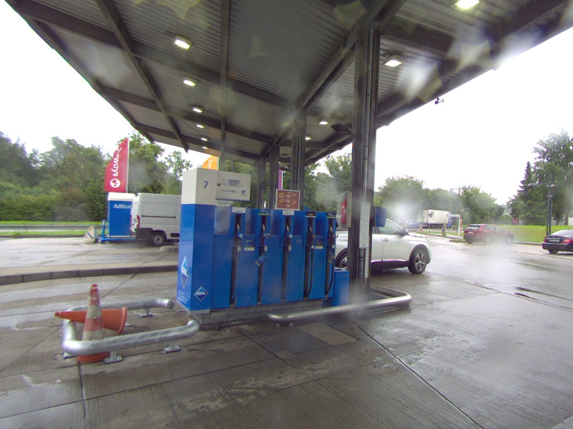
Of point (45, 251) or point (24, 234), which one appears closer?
point (45, 251)

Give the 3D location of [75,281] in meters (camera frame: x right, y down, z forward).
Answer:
(-4.39, 1.35, 7.67)

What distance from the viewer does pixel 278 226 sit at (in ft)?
17.5

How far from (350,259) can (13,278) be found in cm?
697

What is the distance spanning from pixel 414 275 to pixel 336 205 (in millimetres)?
4071

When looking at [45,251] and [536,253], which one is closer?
[45,251]

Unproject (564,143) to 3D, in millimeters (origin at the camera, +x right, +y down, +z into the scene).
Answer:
(36516, -8947, 45980)

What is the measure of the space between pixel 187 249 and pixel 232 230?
0.64m

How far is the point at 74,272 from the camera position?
27.8 ft

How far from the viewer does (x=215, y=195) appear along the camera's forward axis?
483 centimetres

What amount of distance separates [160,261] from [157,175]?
3542 cm

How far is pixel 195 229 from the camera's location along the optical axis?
463 cm

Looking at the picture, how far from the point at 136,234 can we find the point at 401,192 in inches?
2553

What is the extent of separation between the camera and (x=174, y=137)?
2101cm

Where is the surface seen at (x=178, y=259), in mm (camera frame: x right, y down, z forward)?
(-1402, 564, 4761)

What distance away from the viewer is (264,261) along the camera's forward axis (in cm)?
516

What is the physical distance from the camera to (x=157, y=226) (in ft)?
57.2

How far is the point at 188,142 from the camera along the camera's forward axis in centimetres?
2404

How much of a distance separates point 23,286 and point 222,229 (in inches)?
188

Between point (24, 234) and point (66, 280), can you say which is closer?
point (66, 280)

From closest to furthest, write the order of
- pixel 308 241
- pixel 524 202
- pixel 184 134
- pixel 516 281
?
pixel 308 241 → pixel 516 281 → pixel 184 134 → pixel 524 202

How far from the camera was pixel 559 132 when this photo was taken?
48.0m

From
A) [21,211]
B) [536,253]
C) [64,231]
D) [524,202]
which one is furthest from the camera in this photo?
[524,202]
